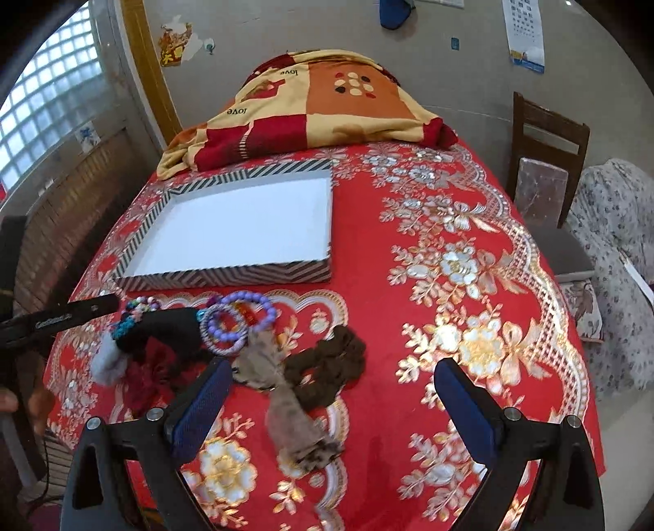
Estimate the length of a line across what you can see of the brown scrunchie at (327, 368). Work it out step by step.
Real size ≈ 4.5 cm
Edge pixels: (314, 345), (342, 389)
Size in pixels = √((342 − 314)² + (389 − 345)²) = 52 px
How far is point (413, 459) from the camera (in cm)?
16.3
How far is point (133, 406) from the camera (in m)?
0.192
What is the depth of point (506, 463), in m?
0.045
